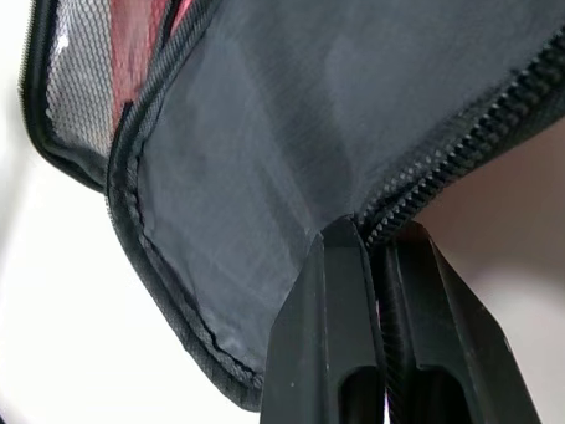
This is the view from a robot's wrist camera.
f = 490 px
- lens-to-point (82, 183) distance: 253mm
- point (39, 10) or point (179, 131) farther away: Point (39, 10)
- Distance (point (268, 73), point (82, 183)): 157mm
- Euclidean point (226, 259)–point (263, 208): 22mm
